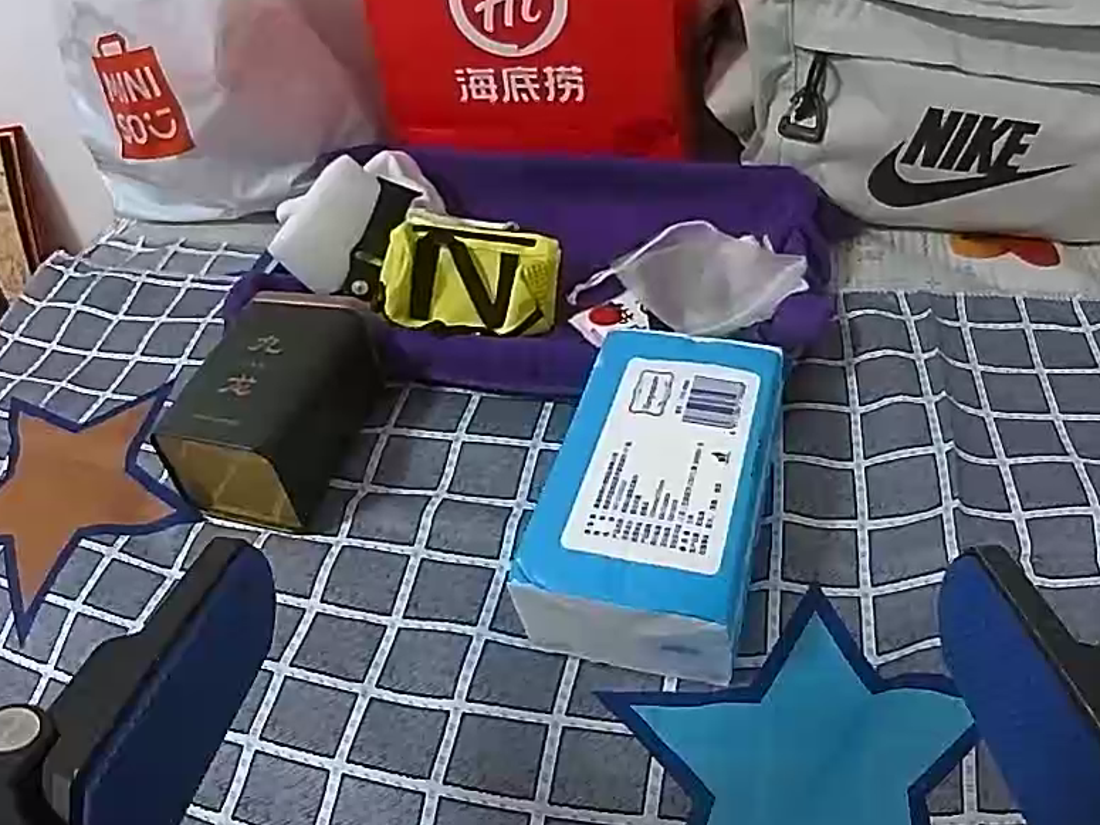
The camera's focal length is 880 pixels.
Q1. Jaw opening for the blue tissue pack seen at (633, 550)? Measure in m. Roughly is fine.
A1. 0.09 m

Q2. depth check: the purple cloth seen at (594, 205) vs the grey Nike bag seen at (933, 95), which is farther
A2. the purple cloth

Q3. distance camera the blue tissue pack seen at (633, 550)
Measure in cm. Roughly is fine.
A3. 34 cm

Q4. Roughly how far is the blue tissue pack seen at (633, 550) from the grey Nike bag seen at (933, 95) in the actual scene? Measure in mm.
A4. 376 mm

